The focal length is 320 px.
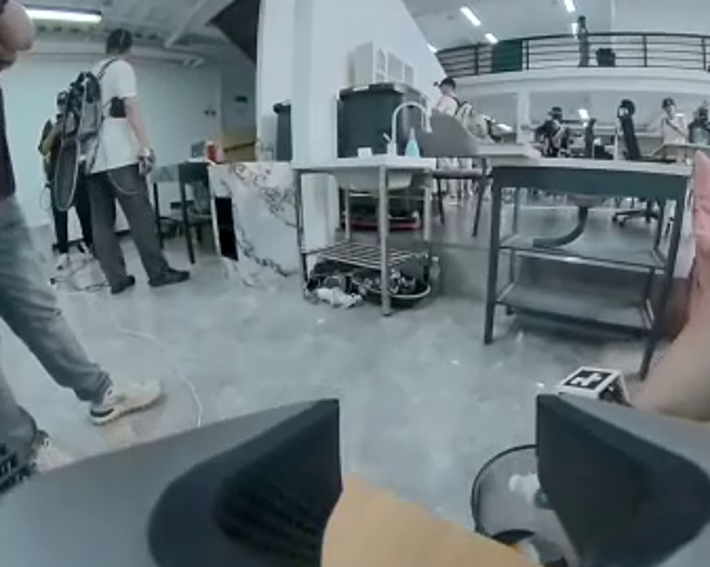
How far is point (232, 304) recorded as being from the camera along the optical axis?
1.907 m

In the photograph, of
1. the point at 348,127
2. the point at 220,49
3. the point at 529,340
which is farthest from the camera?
the point at 220,49

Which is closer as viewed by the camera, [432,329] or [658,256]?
[658,256]

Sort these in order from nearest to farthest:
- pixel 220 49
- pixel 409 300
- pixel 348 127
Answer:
1. pixel 409 300
2. pixel 348 127
3. pixel 220 49

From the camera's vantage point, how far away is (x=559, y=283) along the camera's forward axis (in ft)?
4.427

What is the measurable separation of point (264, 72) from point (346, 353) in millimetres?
2594

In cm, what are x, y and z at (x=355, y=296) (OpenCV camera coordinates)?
(-0.1, 7.1, 178.4)

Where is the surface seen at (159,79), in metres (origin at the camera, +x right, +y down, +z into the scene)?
(-3.027, -2.835, 3.970)

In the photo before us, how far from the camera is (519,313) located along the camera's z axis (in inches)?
59.20

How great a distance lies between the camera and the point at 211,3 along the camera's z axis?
8.681ft

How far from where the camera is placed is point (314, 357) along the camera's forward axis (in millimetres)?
1348

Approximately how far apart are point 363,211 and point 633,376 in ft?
6.198

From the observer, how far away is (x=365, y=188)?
159.1cm

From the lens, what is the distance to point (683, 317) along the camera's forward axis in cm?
95.8

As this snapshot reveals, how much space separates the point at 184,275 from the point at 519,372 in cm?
230.7

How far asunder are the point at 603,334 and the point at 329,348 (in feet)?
4.100

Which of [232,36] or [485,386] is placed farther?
[232,36]

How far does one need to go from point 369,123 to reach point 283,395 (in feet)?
5.687

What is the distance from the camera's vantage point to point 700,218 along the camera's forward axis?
625 millimetres

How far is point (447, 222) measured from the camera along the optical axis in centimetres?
230.9

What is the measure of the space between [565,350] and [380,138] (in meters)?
1.680

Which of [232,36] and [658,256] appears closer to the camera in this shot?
[658,256]

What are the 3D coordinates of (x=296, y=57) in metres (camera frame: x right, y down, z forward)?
(-0.471, -1.509, 1.902)
